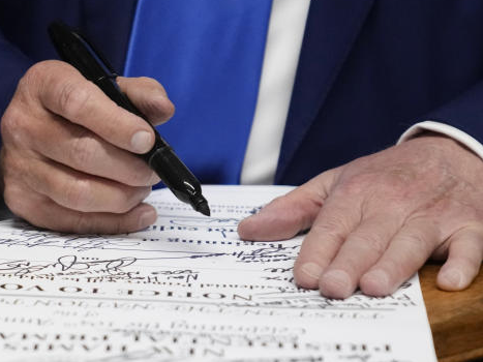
Which lies at a shorter distance from the camera: the black marker pen at (x=110, y=87) or the white paper document at (x=83, y=321)? the white paper document
Q: distance between the black marker pen at (x=110, y=87) and the white paper document at (x=83, y=321)? ~194 mm
